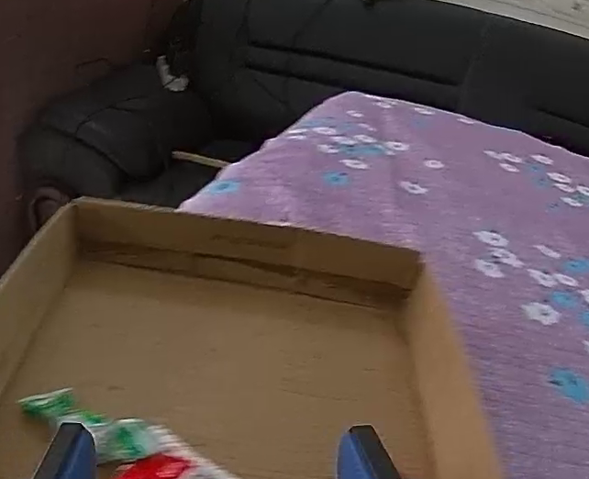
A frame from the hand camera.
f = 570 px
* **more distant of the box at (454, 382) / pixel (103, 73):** pixel (103, 73)
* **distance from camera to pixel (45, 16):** 1.182 metres
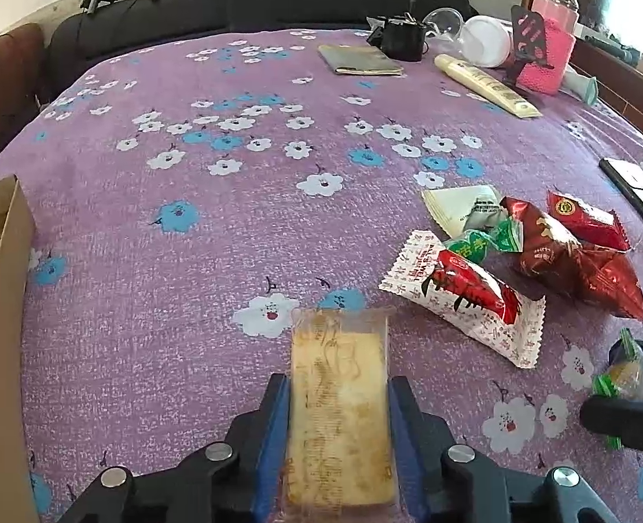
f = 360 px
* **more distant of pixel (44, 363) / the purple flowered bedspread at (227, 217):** the purple flowered bedspread at (227, 217)
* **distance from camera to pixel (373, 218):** 0.192 metres
